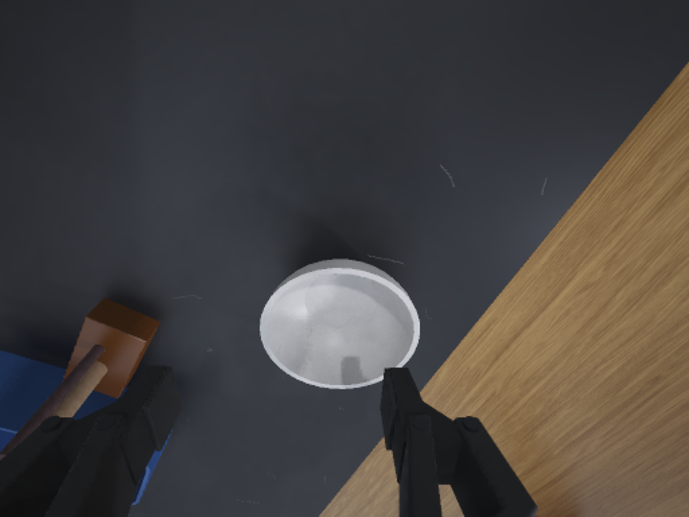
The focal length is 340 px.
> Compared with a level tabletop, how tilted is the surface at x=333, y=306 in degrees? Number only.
0
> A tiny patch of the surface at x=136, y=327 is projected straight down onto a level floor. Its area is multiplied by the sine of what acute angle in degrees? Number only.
0
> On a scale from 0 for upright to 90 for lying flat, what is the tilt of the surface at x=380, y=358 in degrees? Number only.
19
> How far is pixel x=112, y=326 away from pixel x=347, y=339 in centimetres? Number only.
13.7
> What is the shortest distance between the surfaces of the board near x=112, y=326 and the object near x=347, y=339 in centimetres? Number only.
7.7
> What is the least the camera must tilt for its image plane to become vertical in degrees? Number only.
60
